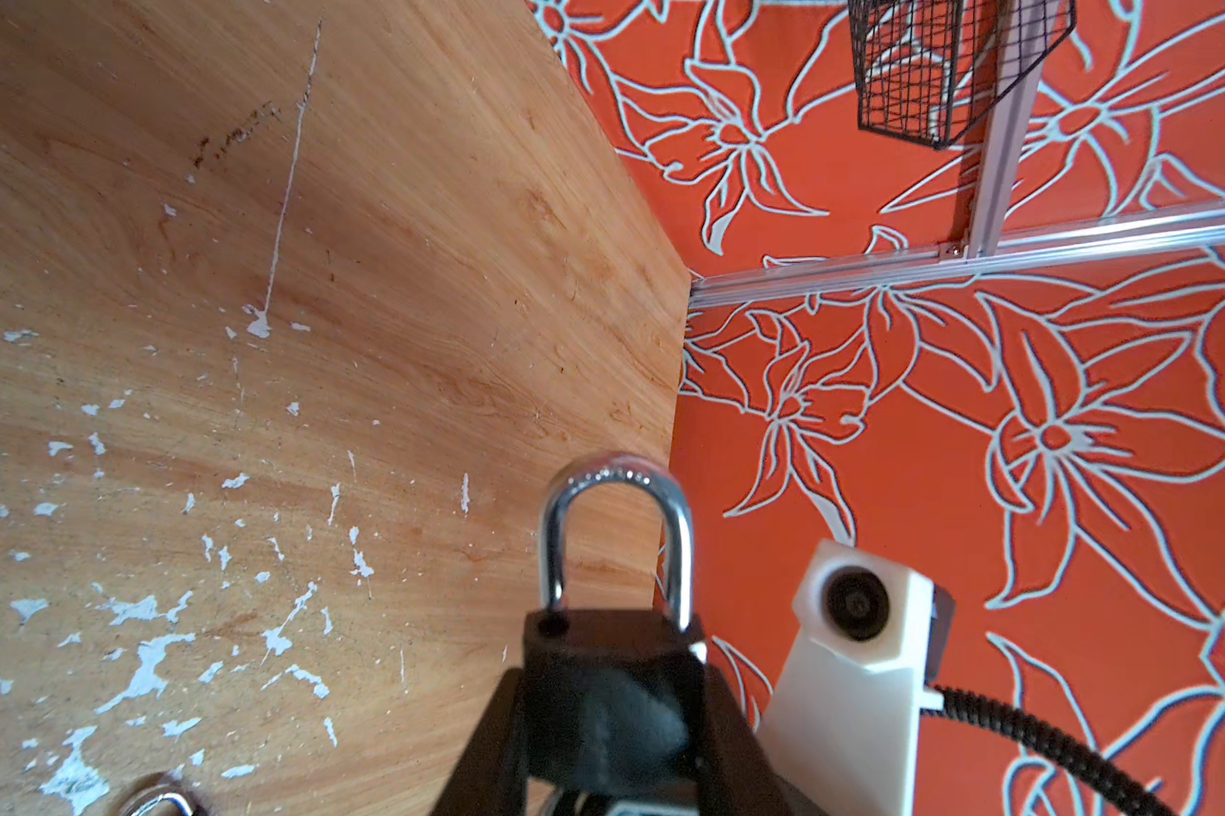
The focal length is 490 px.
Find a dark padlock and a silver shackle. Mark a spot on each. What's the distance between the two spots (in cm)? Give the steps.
Dark padlock: at (612, 664), depth ≈ 8.1 cm
Silver shackle: at (598, 470), depth ≈ 8.9 cm
Gap across the image ≈ 3.0 cm
Depth gap = 8.9 − 8.1 = 0.8 cm
Straight-line distance = √(gap across the image² + depth gap²) = √(3.0² + 0.8²) = 3.1 cm
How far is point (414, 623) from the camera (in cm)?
33.8
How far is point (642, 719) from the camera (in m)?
0.08
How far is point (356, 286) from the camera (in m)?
0.30
